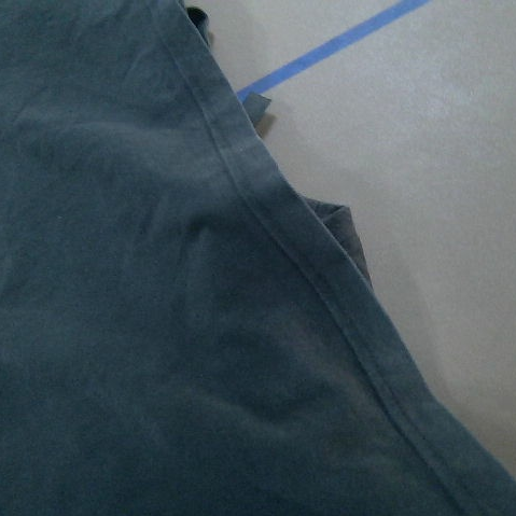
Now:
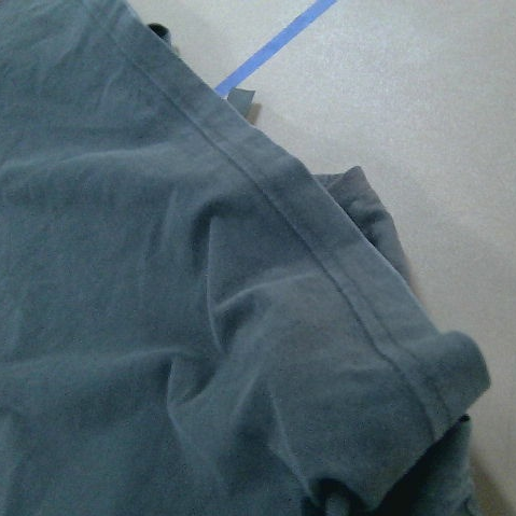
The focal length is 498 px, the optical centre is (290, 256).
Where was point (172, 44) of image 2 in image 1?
[208, 32]
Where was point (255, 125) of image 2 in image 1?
[262, 136]
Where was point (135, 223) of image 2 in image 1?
[129, 207]
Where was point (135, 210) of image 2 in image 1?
[132, 195]
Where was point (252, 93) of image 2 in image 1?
[268, 101]
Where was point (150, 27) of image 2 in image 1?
[187, 11]
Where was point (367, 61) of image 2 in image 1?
[388, 103]
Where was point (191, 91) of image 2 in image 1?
[213, 88]
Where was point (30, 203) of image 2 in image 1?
[40, 159]
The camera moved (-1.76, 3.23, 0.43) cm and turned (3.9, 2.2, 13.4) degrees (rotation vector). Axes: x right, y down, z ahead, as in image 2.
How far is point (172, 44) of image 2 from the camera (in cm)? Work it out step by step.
Same point in image 1: (208, 32)
Lens distortion: small
Corrected for the turn = (208, 32) rotated by (-3.9, -2.2, -13.4) degrees = (146, 96)
Disparity in y = 96 − 44 = 52 px
Pixels from centre = 96 − 256 = -160 px
Depth = (focal length × move down − pixels from centre × move ahead) ÷ disparity = (498 × 3.23 − (-160) × 0.43) ÷ 52 = (1608.54 − (-68.8)) ÷ 52 = 1677.34 ÷ 52 = 32.3 cm
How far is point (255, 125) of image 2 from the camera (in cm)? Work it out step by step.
Same point in image 1: (262, 136)
Lens distortion: small
Corrected for the turn = (262, 136) rotated by (-3.9, -2.2, -13.4) degrees = (221, 182)
Disparity in y = 182 − 125 = 57 px
Pixels from centre = 182 − 256 = -74 px
Depth = (focal length × move down − pixels from centre × move ahead) ÷ disparity = (498 × 3.23 − (-74) × 0.43) ÷ 57 = (1608.54 − (-31.82)) ÷ 57 = 1640.36 ÷ 57 = 28.8 cm
